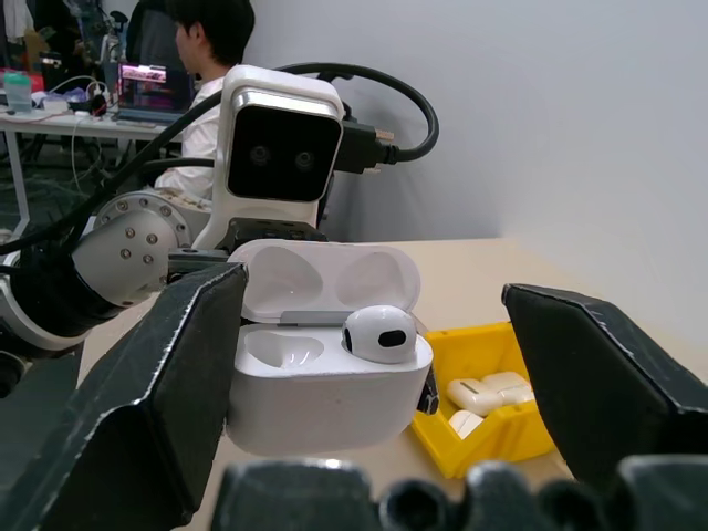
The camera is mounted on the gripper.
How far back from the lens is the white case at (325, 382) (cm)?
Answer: That's 10.0 cm.
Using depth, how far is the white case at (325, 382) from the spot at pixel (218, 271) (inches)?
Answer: It's about 1.4 in.
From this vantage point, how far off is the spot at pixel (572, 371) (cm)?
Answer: Roughly 7.6 cm from the viewpoint.
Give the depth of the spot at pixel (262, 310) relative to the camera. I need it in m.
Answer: 0.116 m.
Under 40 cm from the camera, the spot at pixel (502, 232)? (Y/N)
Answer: N
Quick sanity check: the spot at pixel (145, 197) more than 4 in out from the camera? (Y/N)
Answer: Y
